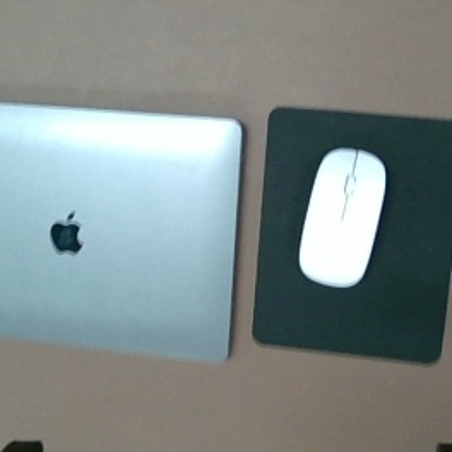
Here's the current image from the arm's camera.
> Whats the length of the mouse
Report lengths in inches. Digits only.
4.5
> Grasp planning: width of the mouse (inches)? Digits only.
2.3
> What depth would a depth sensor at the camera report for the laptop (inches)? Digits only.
23.0
